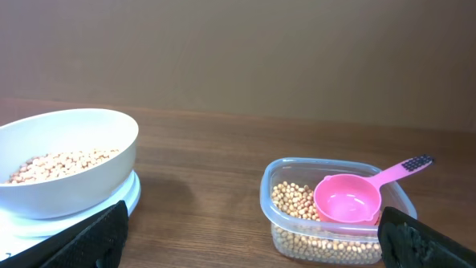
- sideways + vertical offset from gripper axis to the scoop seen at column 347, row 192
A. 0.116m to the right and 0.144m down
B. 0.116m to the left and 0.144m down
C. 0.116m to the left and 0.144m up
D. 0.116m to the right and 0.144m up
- A
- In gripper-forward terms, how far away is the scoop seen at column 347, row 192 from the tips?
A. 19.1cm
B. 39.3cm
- A
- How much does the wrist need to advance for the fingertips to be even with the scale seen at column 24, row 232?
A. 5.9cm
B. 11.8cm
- B
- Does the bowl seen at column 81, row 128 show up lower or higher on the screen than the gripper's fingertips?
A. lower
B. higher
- B
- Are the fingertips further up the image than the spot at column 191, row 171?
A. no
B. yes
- A
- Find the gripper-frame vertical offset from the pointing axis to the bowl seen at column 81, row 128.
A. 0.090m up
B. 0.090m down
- B
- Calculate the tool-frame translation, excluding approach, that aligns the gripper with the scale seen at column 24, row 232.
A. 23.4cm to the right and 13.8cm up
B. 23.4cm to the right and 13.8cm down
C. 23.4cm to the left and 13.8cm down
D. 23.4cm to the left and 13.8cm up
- C
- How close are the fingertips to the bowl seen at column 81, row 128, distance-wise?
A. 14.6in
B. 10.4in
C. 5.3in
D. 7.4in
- A
